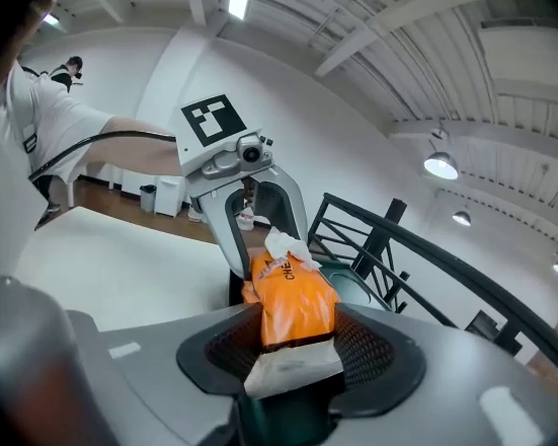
depth to the spot at x=316, y=130 = 7.6 feet
depth to the spot at x=436, y=209 = 11.4 feet
depth to the spot at x=247, y=151 = 0.5 feet
depth to the spot at x=335, y=266 = 1.0 feet
depth to the spot at x=371, y=156 = 8.7 feet
depth to the spot at x=421, y=273 = 9.7 feet
